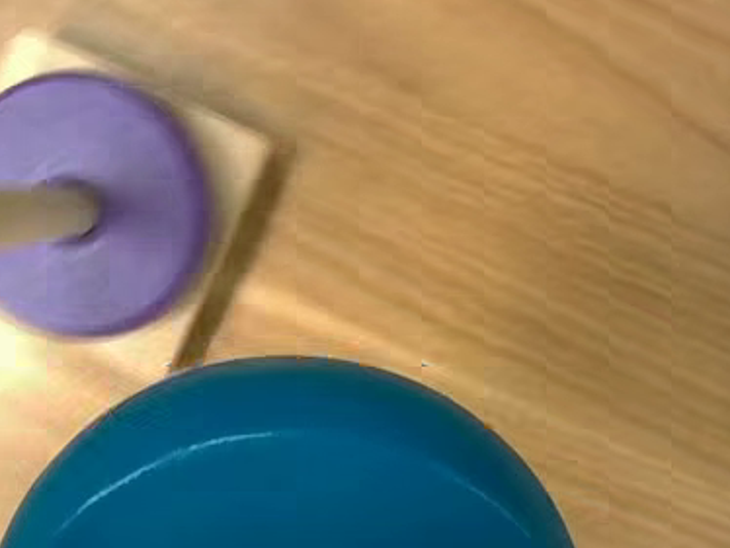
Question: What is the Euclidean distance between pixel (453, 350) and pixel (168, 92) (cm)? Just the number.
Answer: 12.4

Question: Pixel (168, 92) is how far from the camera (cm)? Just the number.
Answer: 23.1

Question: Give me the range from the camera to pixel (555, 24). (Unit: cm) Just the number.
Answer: 25.3

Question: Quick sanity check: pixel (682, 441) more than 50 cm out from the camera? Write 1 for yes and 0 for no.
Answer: 0

